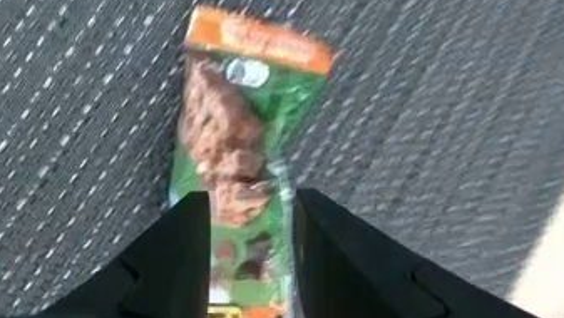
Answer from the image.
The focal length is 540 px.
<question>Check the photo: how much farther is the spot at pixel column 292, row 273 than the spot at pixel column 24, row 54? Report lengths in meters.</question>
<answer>The spot at pixel column 292, row 273 is 0.03 m farther back.</answer>
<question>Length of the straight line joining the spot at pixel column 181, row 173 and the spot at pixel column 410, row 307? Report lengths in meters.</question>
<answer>Somewhere around 0.10 m.</answer>
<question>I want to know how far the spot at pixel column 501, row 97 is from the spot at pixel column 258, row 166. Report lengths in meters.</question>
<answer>Best guess: 0.12 m.</answer>
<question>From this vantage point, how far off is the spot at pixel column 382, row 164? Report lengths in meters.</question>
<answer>The camera is 0.21 m from the spot at pixel column 382, row 164.</answer>
